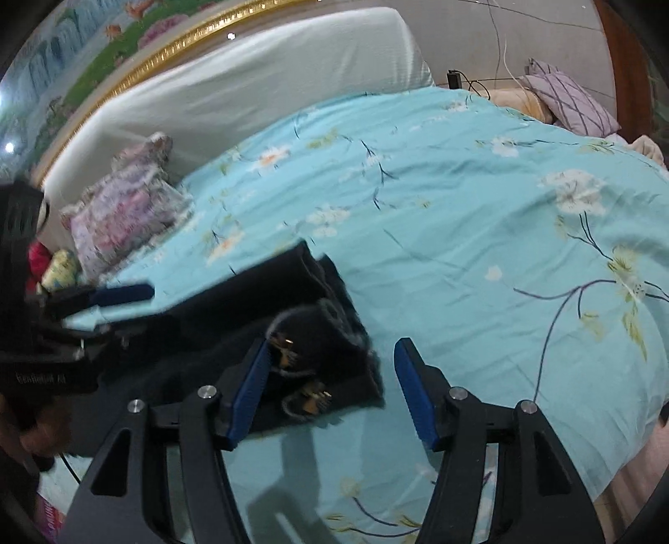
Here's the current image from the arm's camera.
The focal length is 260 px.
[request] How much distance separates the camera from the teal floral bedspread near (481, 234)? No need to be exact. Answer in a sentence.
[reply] The range from the camera to the teal floral bedspread near (481, 234) is 15 centimetres.
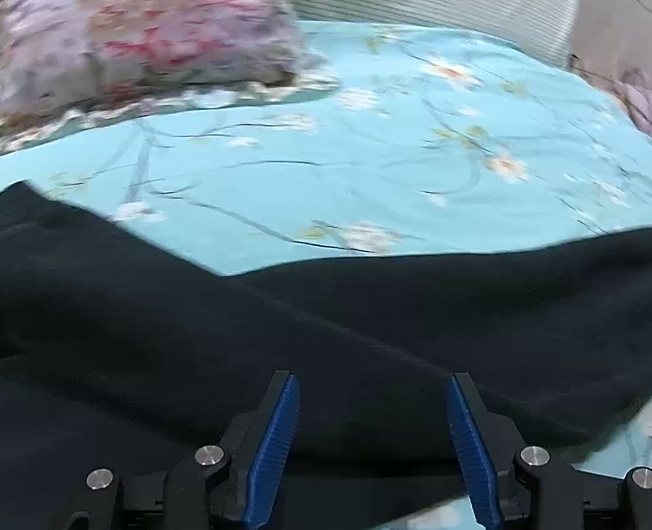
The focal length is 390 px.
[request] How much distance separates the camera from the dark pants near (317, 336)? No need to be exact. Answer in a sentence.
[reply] The range from the camera to the dark pants near (317, 336) is 17 centimetres.
